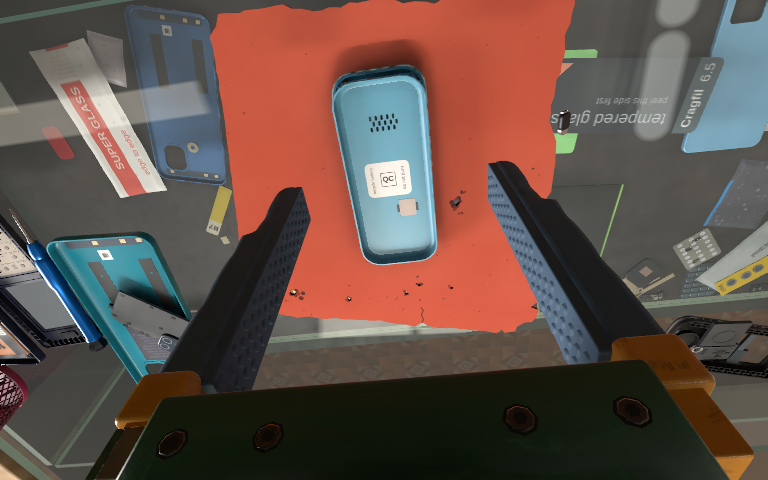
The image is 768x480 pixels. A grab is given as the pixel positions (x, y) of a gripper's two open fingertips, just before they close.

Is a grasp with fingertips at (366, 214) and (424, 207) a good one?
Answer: No

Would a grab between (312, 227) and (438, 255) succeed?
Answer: No

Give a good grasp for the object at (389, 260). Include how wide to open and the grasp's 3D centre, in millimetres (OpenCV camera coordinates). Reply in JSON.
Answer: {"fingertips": [[330, 180], [451, 165]], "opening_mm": 70, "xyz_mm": [3, -38, 219]}

